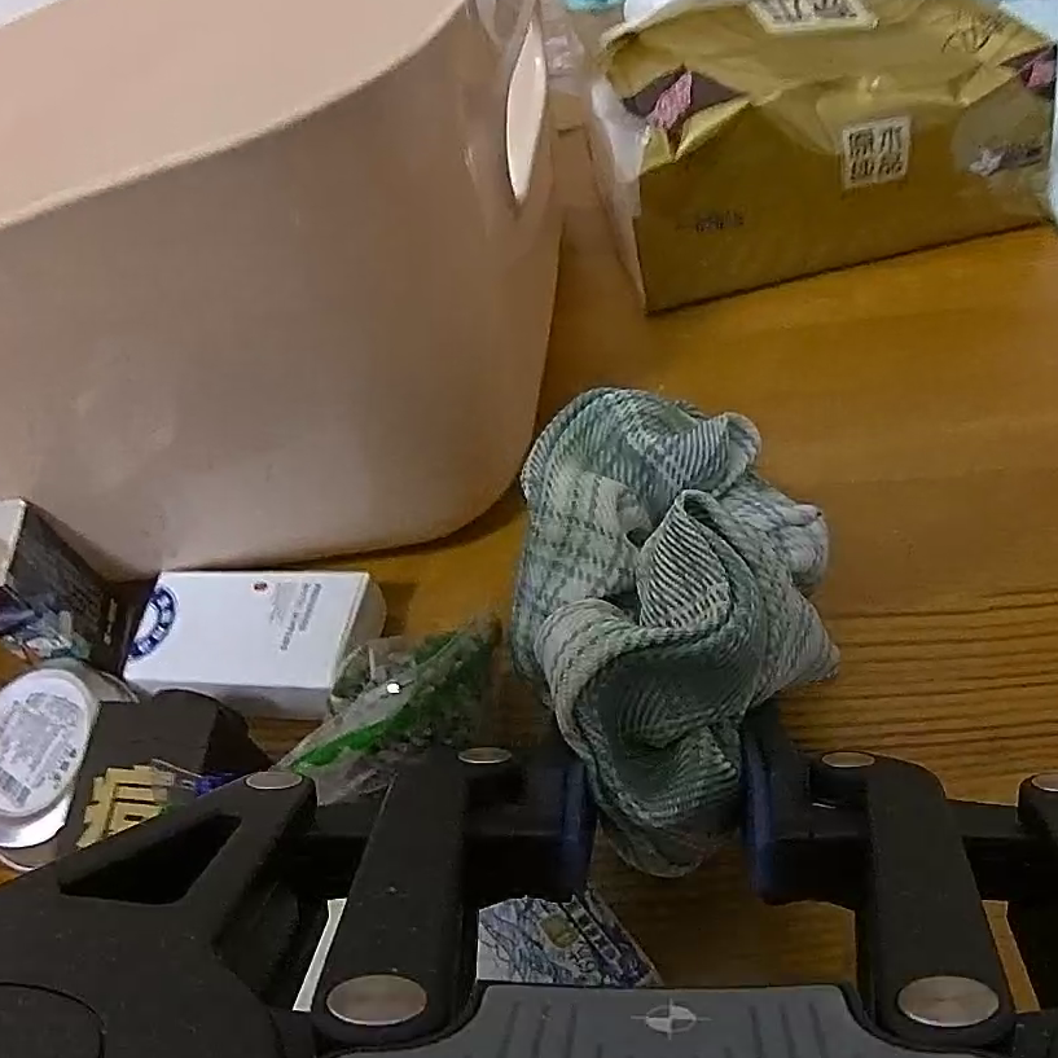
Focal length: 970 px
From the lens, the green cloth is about 12 centimetres away.
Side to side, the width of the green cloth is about 4 centimetres.
